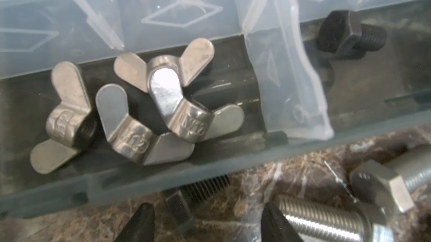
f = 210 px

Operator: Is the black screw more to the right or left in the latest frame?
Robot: Right
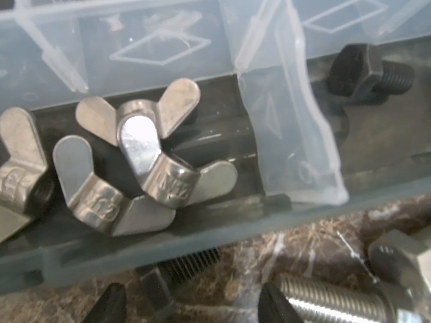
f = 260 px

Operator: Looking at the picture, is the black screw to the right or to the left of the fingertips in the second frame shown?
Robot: Right
